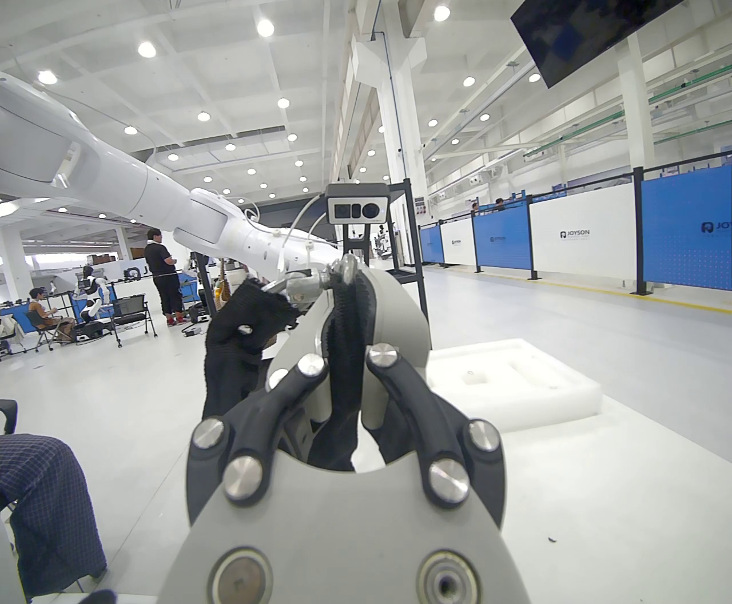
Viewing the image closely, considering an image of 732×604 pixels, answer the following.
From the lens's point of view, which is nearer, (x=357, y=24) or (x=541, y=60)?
(x=541, y=60)

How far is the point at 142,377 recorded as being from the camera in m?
2.457

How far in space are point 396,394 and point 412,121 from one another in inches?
165.16

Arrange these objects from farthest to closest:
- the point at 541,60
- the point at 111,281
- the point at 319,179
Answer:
the point at 319,179 → the point at 111,281 → the point at 541,60

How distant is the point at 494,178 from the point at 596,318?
4.165 m

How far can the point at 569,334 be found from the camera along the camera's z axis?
198.7cm

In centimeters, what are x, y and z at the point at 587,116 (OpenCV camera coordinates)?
(350.1, -268.2, 376.8)

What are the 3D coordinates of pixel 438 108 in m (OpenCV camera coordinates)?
(1.528, -3.371, 4.811)

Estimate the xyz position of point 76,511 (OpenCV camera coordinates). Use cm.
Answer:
(-71.4, 55.6, 64.1)

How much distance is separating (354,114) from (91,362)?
5416 millimetres

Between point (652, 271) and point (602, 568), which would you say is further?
point (652, 271)

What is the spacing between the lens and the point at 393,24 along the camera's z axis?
10.636 feet

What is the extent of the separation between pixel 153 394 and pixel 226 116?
4.632 meters

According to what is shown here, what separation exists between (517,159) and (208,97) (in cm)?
551.8

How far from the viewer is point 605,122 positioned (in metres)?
3.514

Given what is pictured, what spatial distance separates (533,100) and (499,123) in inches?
33.02

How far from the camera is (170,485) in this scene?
1.162 meters

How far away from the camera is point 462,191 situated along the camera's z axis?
18.372 ft

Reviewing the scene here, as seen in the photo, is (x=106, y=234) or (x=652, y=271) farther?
(x=106, y=234)

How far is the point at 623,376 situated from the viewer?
138.8cm

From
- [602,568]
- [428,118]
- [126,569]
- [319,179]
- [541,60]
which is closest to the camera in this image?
[602,568]

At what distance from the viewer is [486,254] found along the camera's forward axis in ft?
14.466

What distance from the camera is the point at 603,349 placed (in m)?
1.698
